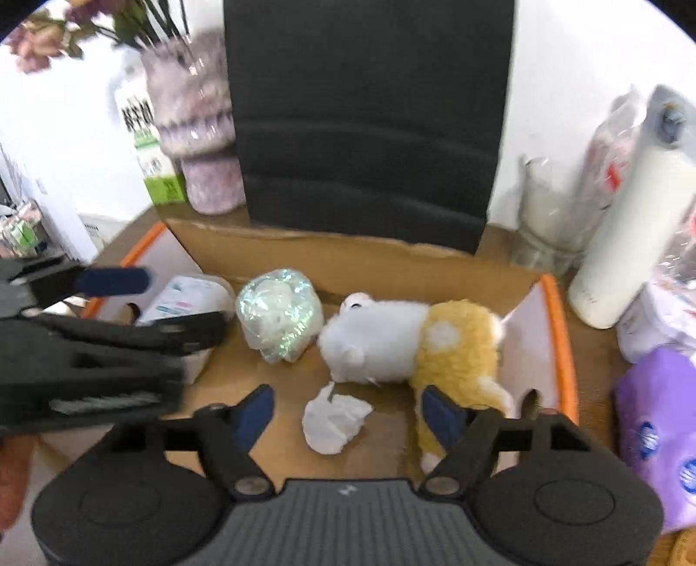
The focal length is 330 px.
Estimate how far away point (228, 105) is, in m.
0.279
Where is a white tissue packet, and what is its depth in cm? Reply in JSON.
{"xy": [187, 298], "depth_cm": 23.0}
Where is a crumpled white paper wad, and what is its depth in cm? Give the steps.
Location: (335, 420)
Edges: (313, 450), (347, 394)
Apparent size = √((347 − 313)² + (450 − 394)²) = 66 px
Real size ≈ 4.0 cm
Depth = focal length × real size / apparent size = 330 × 4.0 / 66 = 20.0 cm
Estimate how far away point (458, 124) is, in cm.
19.9
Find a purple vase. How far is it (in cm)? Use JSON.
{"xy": [196, 118], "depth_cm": 27.4}
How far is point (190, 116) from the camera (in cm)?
26.9
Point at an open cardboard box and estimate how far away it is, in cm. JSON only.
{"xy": [348, 261], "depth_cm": 23.2}
